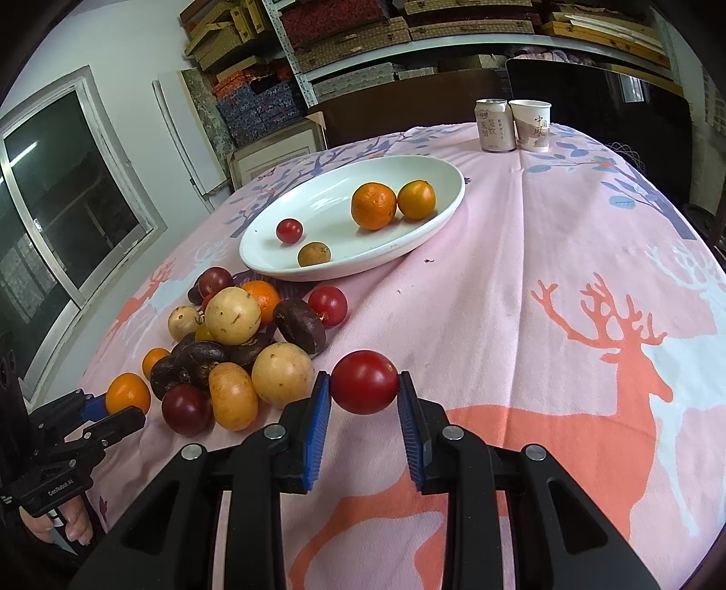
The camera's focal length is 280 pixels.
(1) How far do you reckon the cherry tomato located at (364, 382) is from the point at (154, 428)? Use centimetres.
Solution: 21.4
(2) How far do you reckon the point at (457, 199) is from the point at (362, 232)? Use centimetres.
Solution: 10.2
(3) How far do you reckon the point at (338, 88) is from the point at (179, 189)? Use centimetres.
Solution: 96.7
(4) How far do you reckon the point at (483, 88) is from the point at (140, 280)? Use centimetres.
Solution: 174.6
